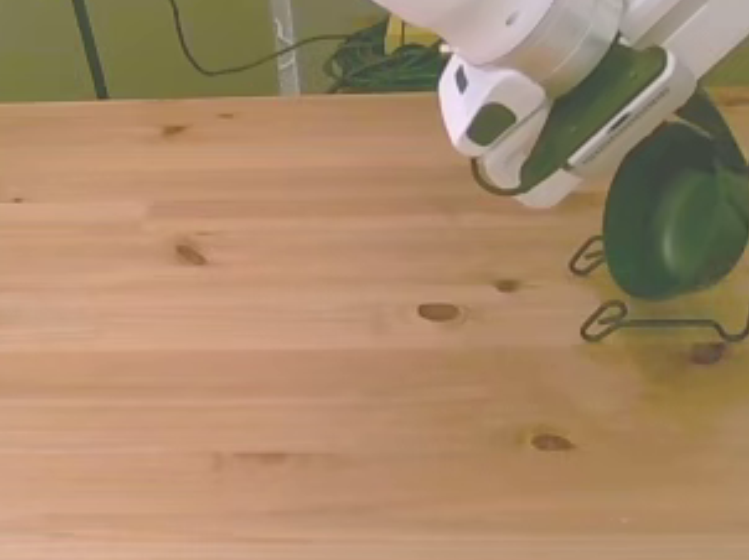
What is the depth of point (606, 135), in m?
0.59
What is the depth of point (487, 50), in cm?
52.0
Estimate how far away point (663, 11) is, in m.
0.54
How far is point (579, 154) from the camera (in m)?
0.60
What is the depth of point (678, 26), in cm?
54.8
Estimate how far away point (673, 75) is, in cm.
57.0
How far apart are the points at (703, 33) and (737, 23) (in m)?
0.02
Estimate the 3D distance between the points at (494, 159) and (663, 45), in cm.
11.7
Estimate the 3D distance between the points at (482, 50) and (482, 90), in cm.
3.4
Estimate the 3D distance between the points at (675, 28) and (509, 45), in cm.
10.5
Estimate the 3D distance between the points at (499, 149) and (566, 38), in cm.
9.1
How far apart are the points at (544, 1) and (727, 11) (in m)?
0.12
